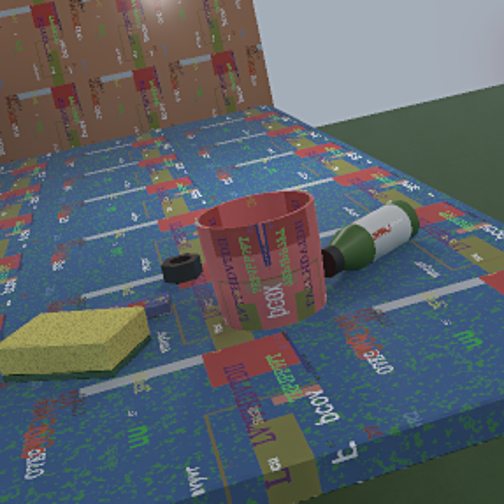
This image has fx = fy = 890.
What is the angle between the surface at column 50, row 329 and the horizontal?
~0 deg
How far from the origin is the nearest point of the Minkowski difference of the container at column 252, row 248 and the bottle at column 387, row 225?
~0.01m
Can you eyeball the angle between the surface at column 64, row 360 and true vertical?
~0 deg
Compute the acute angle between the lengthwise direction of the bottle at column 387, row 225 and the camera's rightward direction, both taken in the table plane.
~45 deg
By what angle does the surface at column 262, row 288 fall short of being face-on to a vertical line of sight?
~86 deg
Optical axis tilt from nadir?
~73 deg
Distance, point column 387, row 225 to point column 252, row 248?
~0.19m
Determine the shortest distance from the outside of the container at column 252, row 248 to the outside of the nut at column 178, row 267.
~0.11m
